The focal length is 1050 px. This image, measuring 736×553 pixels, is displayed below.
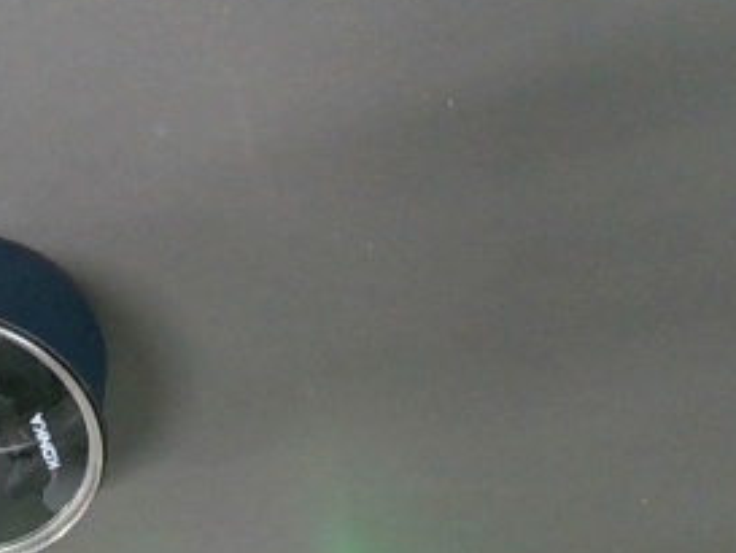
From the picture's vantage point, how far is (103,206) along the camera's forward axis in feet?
1.78

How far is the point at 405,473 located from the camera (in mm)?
663

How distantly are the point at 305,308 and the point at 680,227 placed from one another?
21.0 cm

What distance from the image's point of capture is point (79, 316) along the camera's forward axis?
1.813 feet

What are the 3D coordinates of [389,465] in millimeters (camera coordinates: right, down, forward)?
(13, 119, 657)

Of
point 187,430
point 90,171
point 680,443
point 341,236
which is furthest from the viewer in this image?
point 680,443

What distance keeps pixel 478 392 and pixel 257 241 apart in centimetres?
17.0

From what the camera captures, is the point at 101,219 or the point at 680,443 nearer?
the point at 101,219

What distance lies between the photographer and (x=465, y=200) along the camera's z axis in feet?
1.87

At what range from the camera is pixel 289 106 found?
0.53m

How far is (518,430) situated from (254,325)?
18.3 centimetres

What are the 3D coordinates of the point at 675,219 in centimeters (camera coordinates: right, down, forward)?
(16.6, -3.0, 59.5)

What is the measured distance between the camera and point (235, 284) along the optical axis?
0.58m

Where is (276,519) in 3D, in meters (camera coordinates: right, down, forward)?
(-0.060, 0.158, 0.668)

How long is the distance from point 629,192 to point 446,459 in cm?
20.0

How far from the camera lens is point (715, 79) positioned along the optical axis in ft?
1.83

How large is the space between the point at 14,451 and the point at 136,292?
0.11m

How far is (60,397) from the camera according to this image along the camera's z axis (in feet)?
1.67

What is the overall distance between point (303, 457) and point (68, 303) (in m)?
0.18

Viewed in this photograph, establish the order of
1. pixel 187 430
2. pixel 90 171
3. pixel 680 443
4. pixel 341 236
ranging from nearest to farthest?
pixel 90 171
pixel 341 236
pixel 187 430
pixel 680 443

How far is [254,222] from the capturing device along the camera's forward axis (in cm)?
55.9

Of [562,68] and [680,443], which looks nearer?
[562,68]
